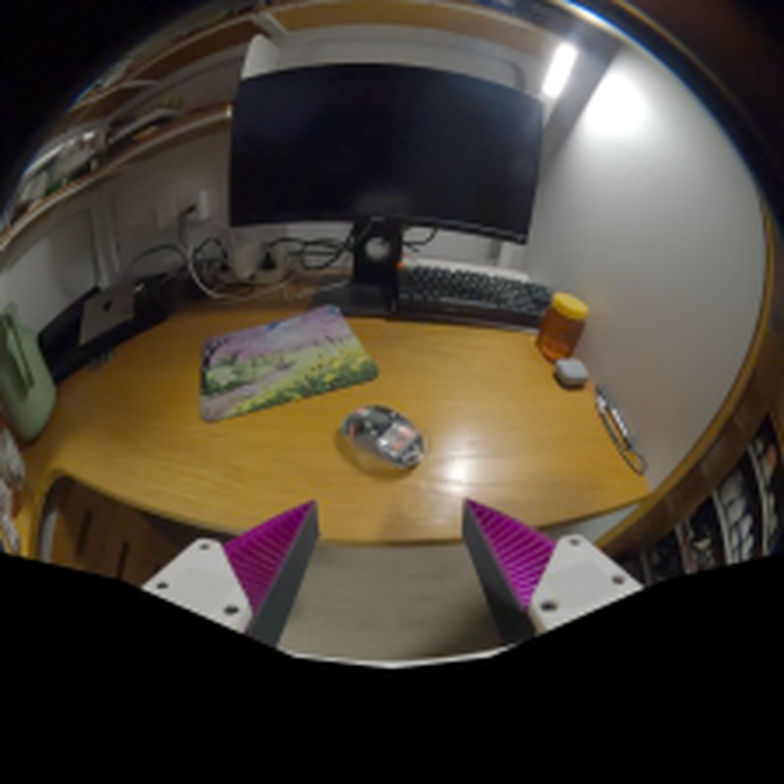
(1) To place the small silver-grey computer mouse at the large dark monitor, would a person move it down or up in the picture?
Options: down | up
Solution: up
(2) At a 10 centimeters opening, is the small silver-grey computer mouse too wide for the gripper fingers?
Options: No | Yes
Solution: No
